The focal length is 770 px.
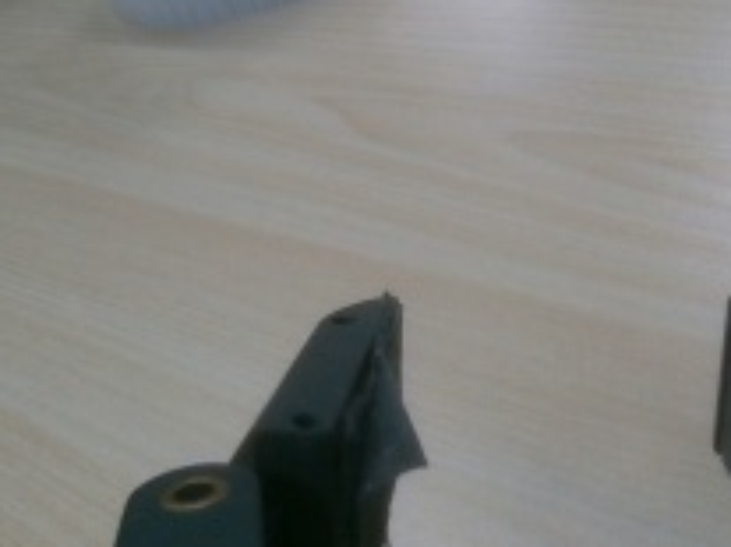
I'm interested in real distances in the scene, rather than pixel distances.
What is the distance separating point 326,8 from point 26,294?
0.19 metres

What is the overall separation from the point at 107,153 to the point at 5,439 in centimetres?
13.8

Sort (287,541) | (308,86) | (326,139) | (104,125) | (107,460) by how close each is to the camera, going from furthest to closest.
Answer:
(104,125)
(308,86)
(326,139)
(107,460)
(287,541)

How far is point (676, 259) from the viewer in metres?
0.19

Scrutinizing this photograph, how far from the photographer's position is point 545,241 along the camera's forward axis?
208 mm

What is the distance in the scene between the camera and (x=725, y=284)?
6.99 inches

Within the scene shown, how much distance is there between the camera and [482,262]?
21.0cm

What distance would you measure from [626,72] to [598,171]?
5.7cm

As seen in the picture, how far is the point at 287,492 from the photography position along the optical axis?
7.5 cm

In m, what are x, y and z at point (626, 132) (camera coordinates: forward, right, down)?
(0.234, 0.082, -0.045)

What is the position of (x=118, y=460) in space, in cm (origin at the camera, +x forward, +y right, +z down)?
(19.7, -5.9, 4.6)

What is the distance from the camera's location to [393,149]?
264 mm

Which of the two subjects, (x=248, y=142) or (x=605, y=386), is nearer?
(x=605, y=386)

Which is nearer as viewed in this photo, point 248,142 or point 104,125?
point 248,142

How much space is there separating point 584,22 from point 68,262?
205mm

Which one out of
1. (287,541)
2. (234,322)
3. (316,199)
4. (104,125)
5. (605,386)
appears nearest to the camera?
(287,541)

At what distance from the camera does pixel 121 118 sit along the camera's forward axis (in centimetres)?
33.9

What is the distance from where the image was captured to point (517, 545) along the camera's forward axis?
147 millimetres

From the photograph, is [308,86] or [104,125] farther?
[104,125]

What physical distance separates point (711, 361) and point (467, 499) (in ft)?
0.21

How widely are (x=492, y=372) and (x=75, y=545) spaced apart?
102mm

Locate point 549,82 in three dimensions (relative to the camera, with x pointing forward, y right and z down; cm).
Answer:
(26.7, 6.5, -6.8)

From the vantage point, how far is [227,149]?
29.5cm
